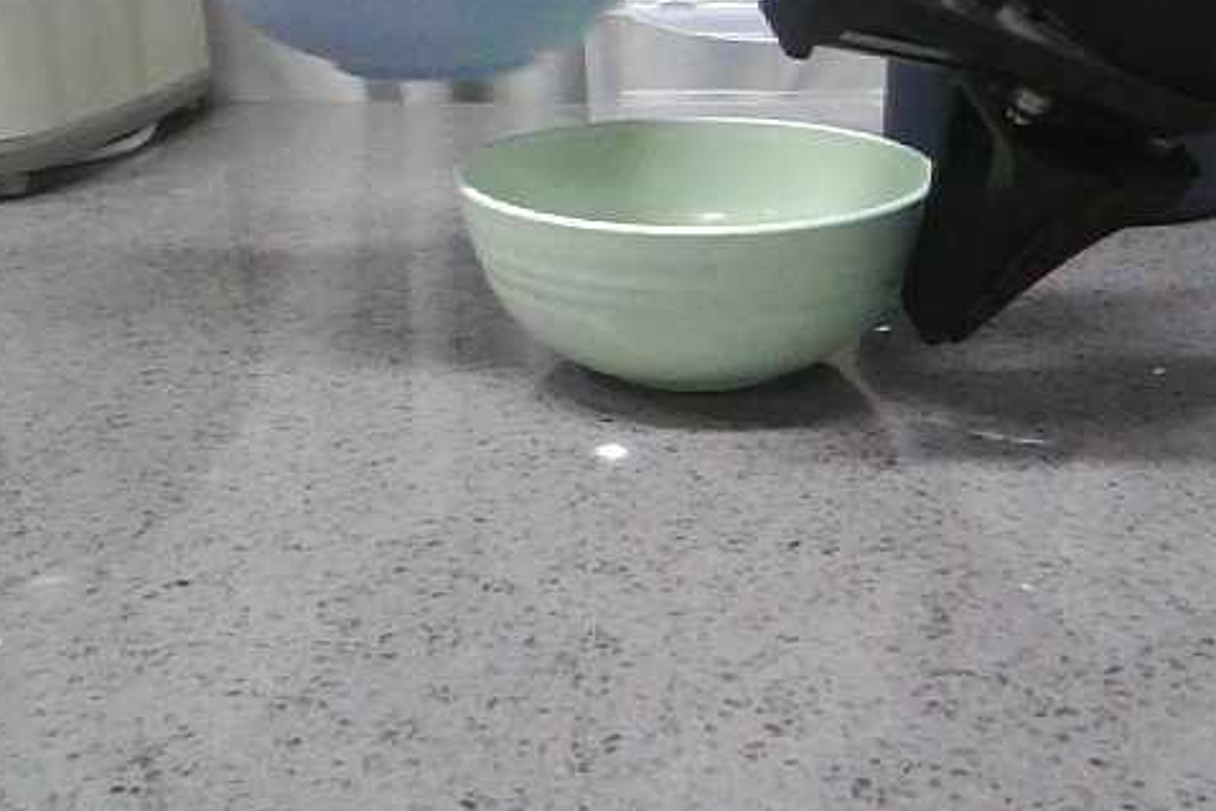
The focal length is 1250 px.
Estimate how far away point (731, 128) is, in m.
0.409
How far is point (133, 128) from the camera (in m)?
0.597
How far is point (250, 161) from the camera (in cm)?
76.1
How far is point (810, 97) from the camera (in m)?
0.780
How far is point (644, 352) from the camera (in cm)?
31.1
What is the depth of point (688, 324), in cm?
30.3
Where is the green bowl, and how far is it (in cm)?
(677, 252), 29.1 cm
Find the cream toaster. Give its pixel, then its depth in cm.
(44, 6), 51.7 cm
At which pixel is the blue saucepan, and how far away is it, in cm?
(919, 110), 51.7 cm
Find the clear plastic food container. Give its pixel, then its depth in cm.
(677, 49), 75.0 cm
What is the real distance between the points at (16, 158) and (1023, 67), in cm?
44.0
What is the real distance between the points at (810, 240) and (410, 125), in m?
0.522
